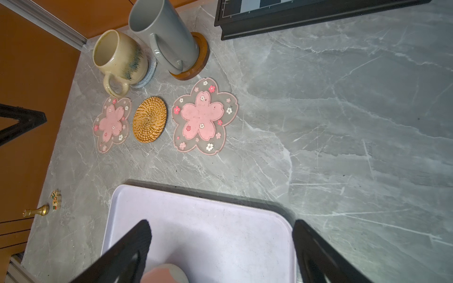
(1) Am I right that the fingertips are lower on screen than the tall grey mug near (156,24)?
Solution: yes
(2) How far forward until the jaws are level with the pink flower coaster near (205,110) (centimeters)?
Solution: 25.2
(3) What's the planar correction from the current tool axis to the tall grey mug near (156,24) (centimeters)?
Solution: left by 10.6, then up by 12.6
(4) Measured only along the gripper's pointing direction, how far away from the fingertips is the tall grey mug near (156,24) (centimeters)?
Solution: 23.7
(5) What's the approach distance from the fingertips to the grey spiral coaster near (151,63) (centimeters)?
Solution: 38.9
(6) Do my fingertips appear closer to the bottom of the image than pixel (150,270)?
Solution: no
